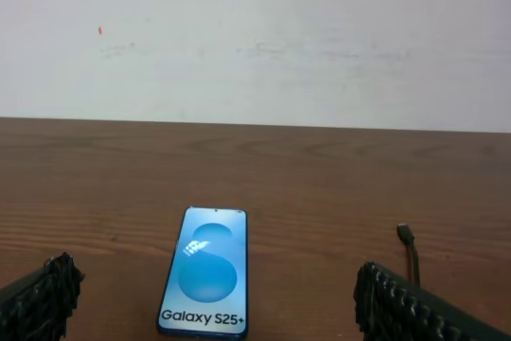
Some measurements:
In gripper-forward terms, how far away is the phone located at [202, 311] from the tips? (Unit: mm)
107 mm
Operator question: how far should I jog the arm left/right and up/down to center on the phone? (Unit: mm)
left by 11 mm; down by 145 mm
